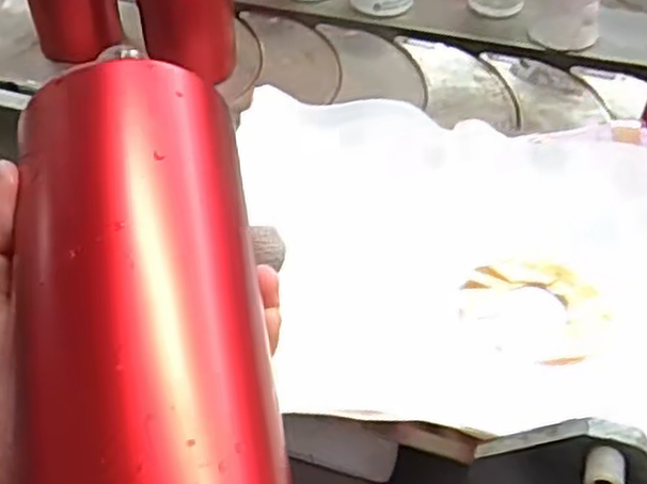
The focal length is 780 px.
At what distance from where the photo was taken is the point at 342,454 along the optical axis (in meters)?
0.456

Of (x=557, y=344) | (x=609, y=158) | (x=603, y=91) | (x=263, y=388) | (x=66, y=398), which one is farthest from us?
(x=603, y=91)

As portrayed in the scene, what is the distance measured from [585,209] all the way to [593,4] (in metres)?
0.251

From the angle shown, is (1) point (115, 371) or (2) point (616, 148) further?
(2) point (616, 148)

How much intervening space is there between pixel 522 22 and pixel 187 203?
567 millimetres

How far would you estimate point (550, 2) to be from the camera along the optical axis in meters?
0.729

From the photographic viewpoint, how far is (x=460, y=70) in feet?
2.363

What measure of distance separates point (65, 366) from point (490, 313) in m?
0.321

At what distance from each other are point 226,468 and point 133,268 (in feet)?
0.227

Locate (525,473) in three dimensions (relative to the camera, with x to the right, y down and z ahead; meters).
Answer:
(0.092, 0.108, 0.374)

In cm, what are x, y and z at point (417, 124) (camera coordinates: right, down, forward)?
(6.8, -8.7, 58.8)

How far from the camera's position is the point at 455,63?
726 mm

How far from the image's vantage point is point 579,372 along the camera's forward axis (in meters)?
0.456

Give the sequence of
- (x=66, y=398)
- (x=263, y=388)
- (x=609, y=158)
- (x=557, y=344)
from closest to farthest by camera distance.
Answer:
1. (x=66, y=398)
2. (x=263, y=388)
3. (x=557, y=344)
4. (x=609, y=158)

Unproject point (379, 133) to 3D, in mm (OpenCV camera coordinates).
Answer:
(39, -79, 582)

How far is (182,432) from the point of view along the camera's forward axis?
0.217 m

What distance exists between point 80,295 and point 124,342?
2.0 cm

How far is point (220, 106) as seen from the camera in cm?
29.5

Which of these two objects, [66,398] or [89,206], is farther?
[89,206]

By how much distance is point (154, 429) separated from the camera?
0.708ft

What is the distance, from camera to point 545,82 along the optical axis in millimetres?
708

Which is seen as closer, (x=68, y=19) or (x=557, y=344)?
(x=557, y=344)
